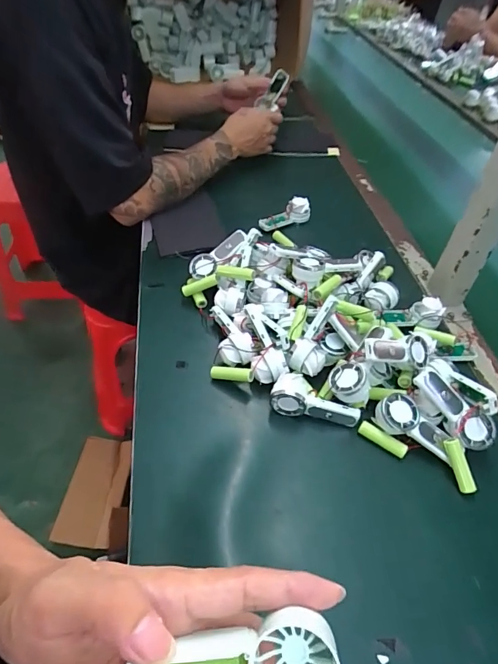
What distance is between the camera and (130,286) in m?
0.892

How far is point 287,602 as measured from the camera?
0.664ft

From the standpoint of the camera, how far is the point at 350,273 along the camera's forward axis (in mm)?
555

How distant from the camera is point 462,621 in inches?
13.16

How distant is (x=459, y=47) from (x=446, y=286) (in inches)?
45.63

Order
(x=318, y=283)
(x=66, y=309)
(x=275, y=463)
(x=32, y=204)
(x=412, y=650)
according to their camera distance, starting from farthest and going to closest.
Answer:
(x=66, y=309), (x=32, y=204), (x=318, y=283), (x=275, y=463), (x=412, y=650)

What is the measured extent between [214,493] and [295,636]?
0.195m

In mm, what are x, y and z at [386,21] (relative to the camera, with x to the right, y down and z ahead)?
(463, -1049, 1417)

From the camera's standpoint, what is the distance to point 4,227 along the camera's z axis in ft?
4.782

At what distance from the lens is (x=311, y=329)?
475 mm

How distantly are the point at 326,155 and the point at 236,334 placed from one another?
1.873 ft

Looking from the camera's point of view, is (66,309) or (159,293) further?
(66,309)

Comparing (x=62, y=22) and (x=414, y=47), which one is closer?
(x=62, y=22)

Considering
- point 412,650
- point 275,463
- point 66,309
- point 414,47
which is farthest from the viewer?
point 66,309

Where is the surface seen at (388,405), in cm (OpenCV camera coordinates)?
(14.2, 7.5, 42.8)

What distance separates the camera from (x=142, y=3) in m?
1.379

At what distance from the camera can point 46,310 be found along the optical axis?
5.446 feet

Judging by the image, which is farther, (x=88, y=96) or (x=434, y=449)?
(x=88, y=96)

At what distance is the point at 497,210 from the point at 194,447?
1.398ft

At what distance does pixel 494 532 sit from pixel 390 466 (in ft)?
0.332

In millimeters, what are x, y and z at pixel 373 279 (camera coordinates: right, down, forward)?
(169, -71, 571)

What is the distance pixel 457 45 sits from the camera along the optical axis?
1302 mm

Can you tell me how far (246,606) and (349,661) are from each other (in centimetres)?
17.9
